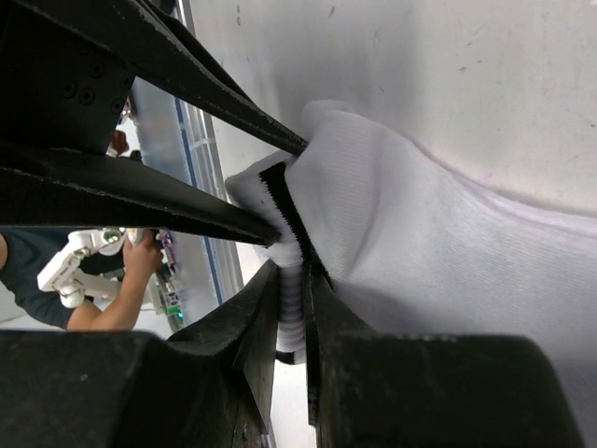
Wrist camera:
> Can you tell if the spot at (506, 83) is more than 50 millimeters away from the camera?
yes
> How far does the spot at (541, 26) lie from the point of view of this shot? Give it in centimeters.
6.6 centimeters
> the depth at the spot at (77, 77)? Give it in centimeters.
12.2 centimeters
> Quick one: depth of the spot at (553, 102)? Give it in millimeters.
67 millimeters
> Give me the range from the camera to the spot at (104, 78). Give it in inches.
5.2 inches
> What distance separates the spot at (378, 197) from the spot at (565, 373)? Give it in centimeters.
6.1 centimeters
